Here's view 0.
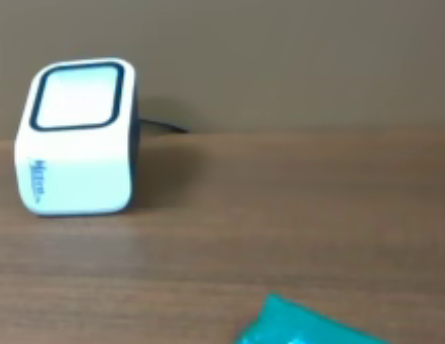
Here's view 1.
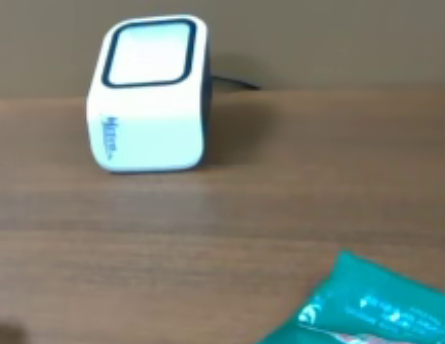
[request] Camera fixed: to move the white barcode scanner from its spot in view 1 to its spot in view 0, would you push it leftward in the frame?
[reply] Yes.
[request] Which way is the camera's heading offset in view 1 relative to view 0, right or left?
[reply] Left.
